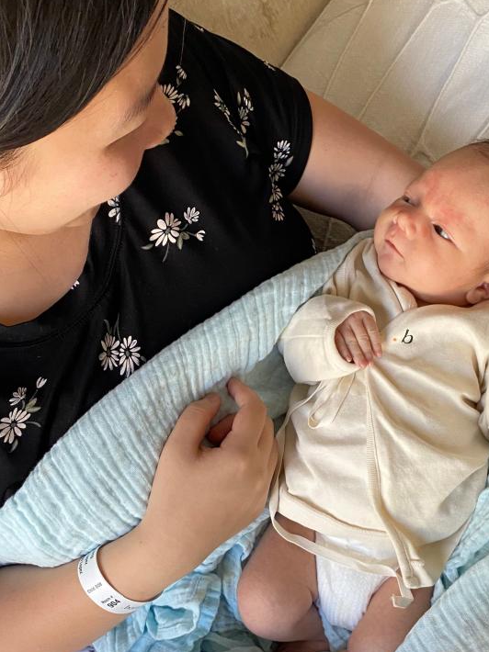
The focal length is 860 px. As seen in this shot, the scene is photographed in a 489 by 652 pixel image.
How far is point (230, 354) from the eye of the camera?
0.97 meters

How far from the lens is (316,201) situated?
1.20 meters

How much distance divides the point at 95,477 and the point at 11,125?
39cm

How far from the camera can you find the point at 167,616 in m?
0.98

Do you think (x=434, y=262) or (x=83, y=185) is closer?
(x=83, y=185)

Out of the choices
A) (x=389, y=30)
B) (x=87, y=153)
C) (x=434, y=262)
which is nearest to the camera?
(x=87, y=153)

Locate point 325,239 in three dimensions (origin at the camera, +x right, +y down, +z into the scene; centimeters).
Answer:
(12, -13, 132)

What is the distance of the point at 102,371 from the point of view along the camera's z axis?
0.92 m

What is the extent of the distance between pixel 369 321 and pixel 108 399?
0.31 meters

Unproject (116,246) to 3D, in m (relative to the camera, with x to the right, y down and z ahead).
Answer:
(-0.14, -0.08, 0.92)

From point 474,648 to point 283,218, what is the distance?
0.54 metres

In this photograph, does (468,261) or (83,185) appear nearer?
(83,185)

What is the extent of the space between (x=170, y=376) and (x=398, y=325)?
284mm

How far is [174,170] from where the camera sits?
38.2 inches

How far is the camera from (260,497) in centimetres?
92

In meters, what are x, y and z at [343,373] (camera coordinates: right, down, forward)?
(0.11, 0.05, 0.97)

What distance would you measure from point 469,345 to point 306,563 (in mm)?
317

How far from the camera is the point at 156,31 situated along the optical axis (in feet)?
2.18

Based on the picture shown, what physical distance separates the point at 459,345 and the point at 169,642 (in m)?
0.48

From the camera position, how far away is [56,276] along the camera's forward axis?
89 centimetres

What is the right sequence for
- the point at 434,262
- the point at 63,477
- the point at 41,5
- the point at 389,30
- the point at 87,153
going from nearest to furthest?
the point at 41,5 → the point at 87,153 → the point at 63,477 → the point at 434,262 → the point at 389,30

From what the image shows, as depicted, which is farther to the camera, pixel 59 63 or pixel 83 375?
pixel 83 375

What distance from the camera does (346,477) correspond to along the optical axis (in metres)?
0.96
